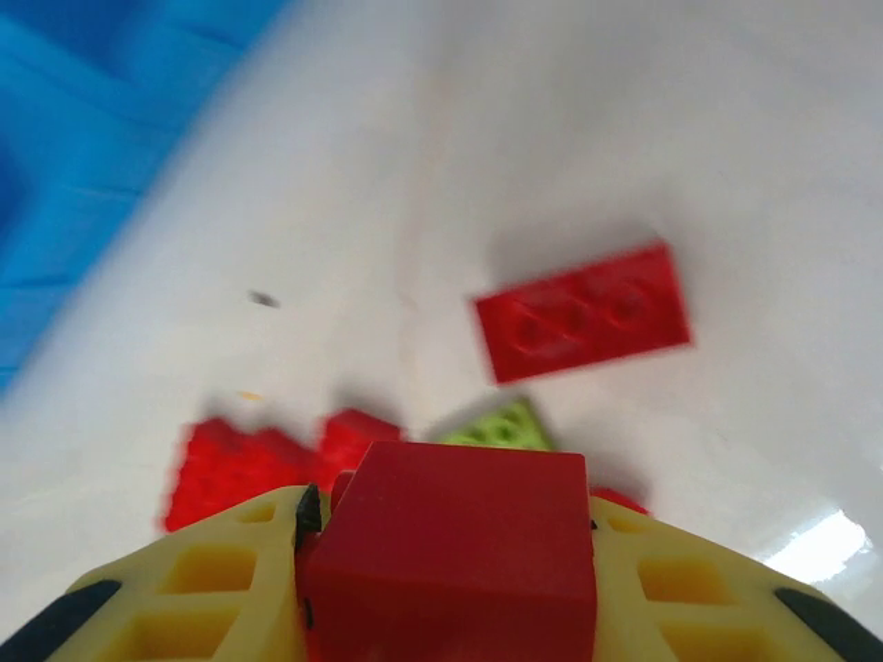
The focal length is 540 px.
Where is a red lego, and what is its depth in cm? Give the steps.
Pixel: (617, 306)
Edge pixels: (485, 344), (679, 290)
Size in pixels = sqrt((679 - 485)^2 + (344 - 290)^2) = 201 px
Physical size ≈ 6.2 cm
Depth = focal length * physical size / size in pixels = 540 * 6.2 / 201 = 16.7 cm
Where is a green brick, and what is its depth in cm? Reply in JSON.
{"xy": [511, 426], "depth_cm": 19.2}
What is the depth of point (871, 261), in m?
0.151
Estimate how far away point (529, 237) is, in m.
0.193
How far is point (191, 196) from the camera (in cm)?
26.3
